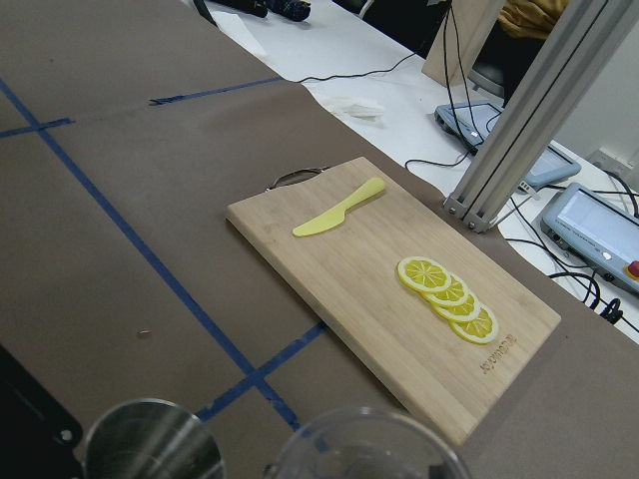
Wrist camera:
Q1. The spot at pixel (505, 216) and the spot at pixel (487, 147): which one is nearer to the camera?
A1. The spot at pixel (487, 147)

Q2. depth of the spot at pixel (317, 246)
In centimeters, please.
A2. Approximately 50.4 centimetres

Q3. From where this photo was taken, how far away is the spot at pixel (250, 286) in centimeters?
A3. Approximately 46.3 centimetres

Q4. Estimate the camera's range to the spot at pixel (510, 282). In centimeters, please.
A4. Approximately 54.9 centimetres

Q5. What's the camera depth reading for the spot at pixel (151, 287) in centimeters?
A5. Approximately 43.1 centimetres

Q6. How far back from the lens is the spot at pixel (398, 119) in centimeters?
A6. Approximately 103.5 centimetres

